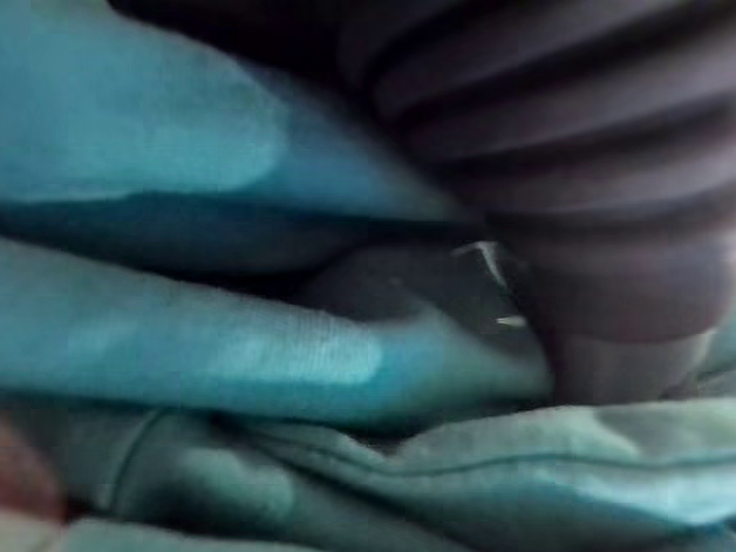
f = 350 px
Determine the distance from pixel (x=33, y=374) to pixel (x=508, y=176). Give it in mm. Just about 66 mm.
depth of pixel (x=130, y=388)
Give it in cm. 4.7 cm, roughly.
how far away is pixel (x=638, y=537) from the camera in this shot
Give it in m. Roughly 0.039 m from the viewpoint.
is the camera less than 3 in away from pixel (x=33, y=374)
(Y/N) Y
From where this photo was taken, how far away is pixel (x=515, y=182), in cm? I'd say 5.5 cm.
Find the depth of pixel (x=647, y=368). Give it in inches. Pixel (x=647, y=368) sits about 2.3 in away.
